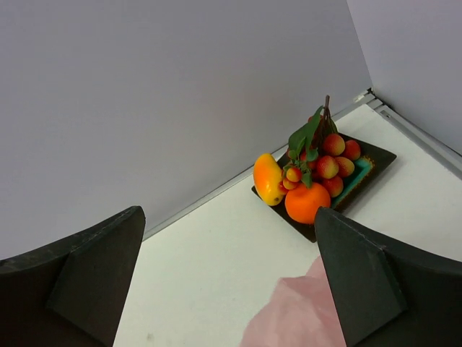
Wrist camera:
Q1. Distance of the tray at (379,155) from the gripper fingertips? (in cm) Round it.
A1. 43cm.

